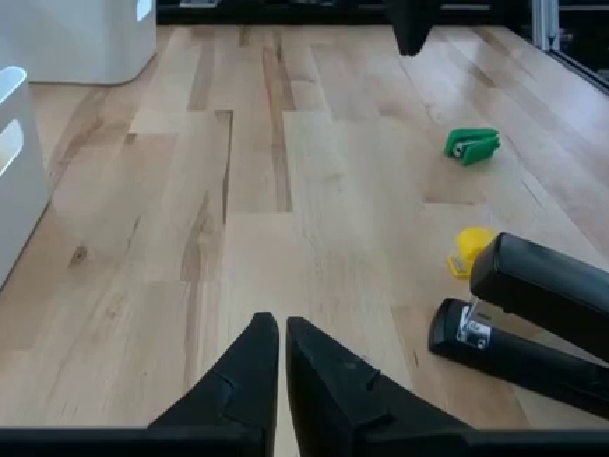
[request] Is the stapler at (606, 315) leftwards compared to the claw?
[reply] No
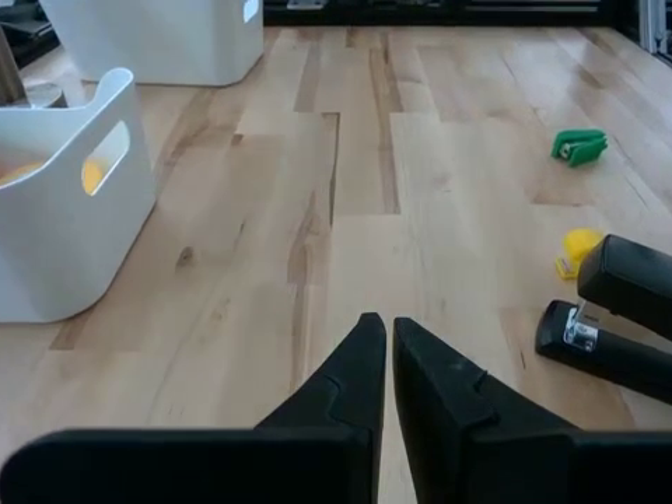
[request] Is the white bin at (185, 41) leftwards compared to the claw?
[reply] Yes
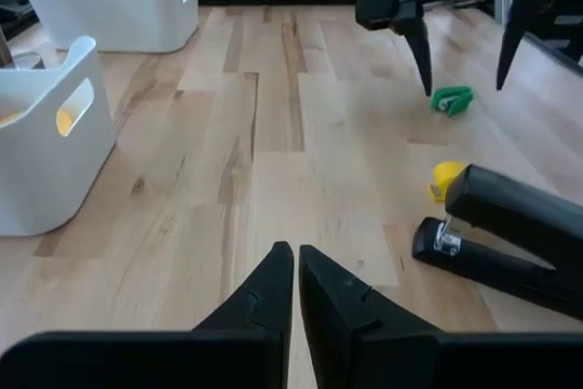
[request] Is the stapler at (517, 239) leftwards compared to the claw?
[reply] No
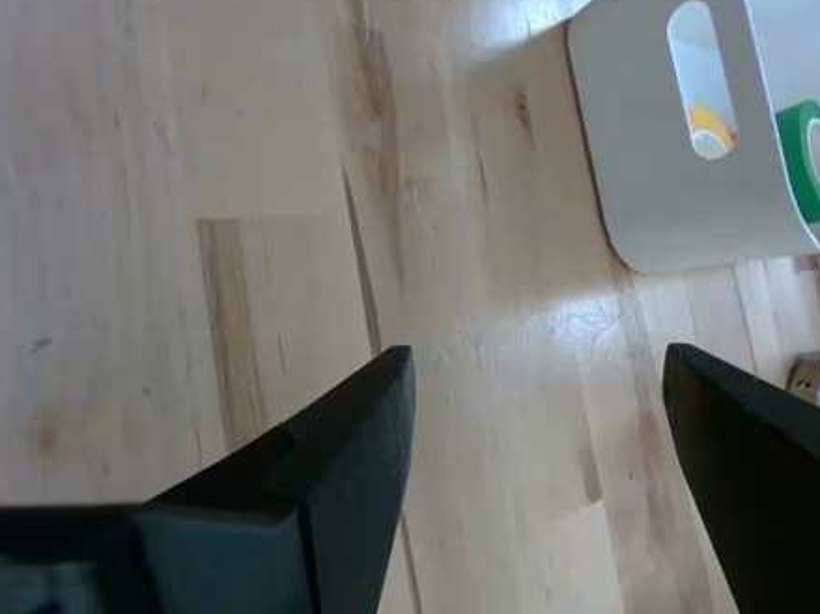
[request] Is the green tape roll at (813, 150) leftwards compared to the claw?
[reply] No
